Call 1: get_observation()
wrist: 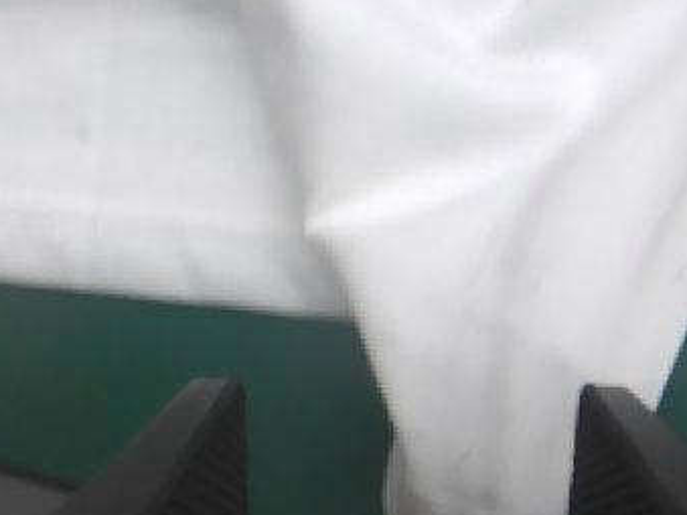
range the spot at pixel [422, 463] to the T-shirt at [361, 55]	8 cm
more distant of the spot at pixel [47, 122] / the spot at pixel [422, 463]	the spot at pixel [47, 122]
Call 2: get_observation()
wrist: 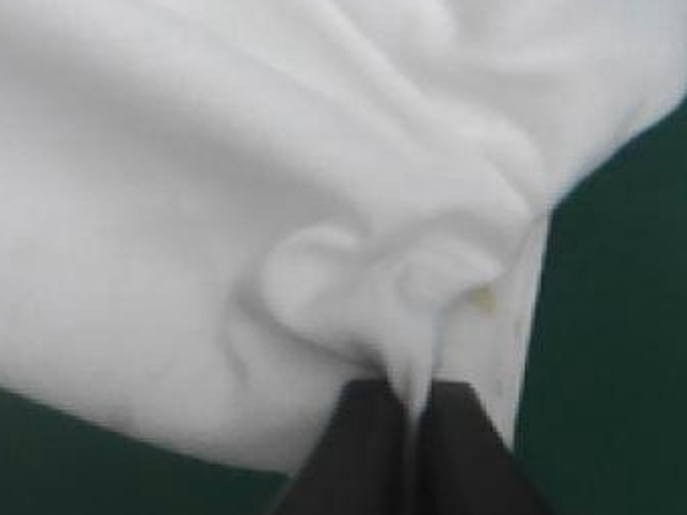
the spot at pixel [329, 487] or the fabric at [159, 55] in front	the spot at pixel [329, 487]
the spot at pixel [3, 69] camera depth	15 cm
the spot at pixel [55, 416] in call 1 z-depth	24 cm
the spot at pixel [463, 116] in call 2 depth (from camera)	14 cm
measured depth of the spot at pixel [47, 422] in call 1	24 cm
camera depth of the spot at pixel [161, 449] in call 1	10 cm
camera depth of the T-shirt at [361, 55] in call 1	21 cm
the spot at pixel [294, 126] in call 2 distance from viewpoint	14 cm
